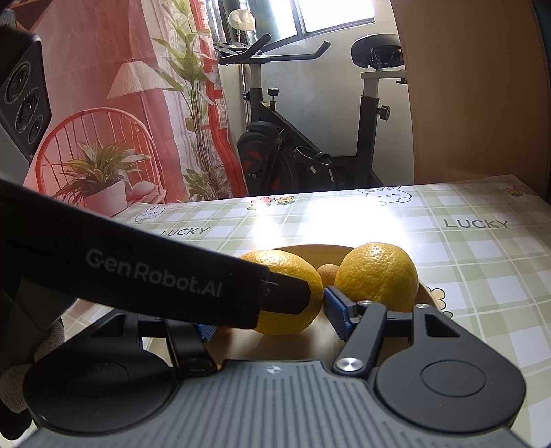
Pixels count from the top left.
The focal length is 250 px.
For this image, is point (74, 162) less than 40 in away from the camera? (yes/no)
yes

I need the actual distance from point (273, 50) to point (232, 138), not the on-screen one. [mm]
approximately 617 mm

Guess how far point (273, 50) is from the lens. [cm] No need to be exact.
approximately 123 cm

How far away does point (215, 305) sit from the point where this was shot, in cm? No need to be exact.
approximately 7 cm

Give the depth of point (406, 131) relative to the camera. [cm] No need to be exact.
approximately 103 cm

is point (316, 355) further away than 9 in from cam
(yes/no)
no

